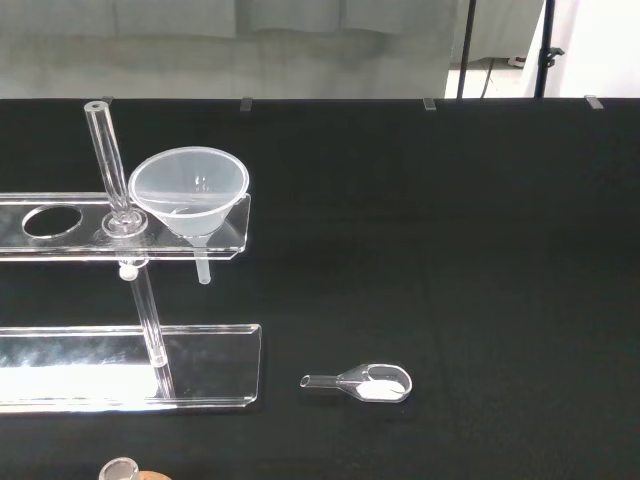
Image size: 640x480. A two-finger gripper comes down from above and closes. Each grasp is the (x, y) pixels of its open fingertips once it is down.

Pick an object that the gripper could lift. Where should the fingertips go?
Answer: [[375, 406], [383, 358]]

